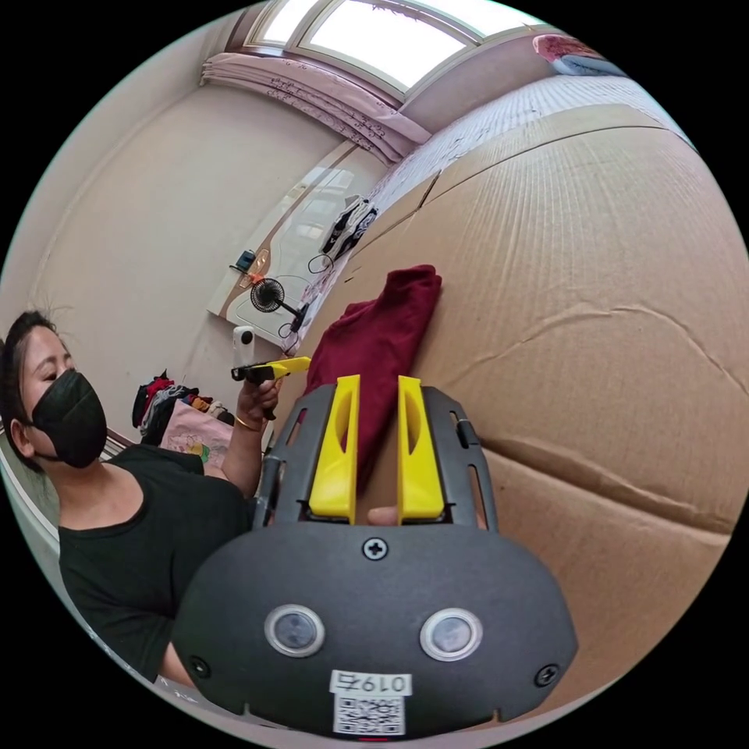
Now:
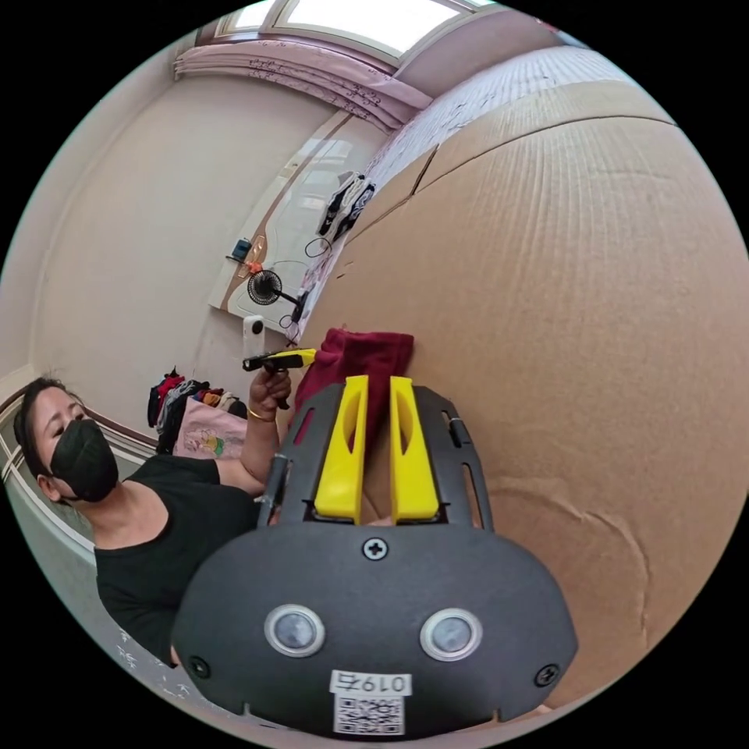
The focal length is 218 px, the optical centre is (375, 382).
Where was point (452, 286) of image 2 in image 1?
[462, 252]
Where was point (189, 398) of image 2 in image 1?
[178, 400]
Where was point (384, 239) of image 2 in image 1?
[393, 244]
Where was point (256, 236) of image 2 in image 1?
[260, 249]
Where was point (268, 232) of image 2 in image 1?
[273, 247]
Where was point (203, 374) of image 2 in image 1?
[193, 380]
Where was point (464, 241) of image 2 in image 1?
[469, 226]
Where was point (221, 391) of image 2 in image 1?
[211, 399]
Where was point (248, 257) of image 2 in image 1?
[251, 268]
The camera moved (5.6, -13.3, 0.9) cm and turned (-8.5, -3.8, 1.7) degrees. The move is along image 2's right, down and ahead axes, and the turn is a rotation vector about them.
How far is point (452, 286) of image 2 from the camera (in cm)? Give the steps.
Match in image 1: (462, 252)
Lens distortion: too large to triangulate
Estimated depth: about 24.3 cm
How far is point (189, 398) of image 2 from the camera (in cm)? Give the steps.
Match in image 1: (178, 400)
Lens distortion: too large to triangulate
Estimated depth: about 128.6 cm
